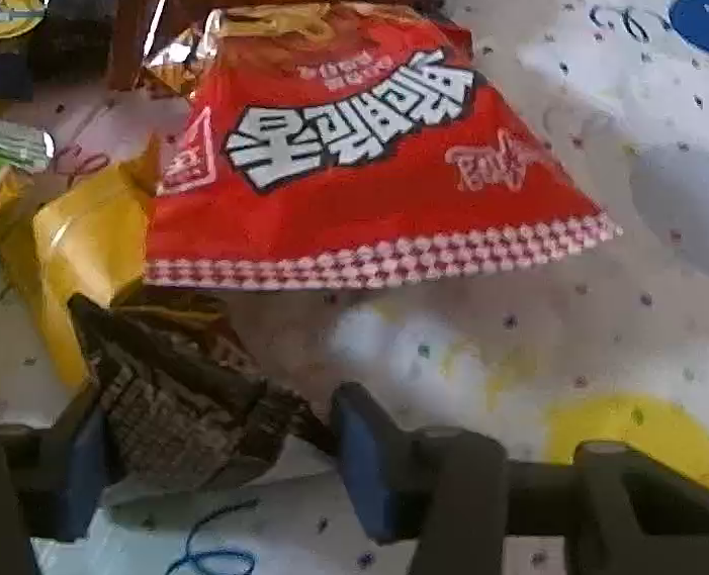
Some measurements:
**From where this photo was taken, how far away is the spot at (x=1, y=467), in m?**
It's roughly 0.081 meters from the lens.

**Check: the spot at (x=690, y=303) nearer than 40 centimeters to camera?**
Yes

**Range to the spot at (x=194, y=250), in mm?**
146 millimeters, roughly.

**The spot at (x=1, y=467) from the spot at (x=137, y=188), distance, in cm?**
Around 10.6 centimeters, point to point.

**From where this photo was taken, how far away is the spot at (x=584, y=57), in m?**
That's 0.234 meters.

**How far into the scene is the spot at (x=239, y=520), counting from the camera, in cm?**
About 15.9 centimeters.

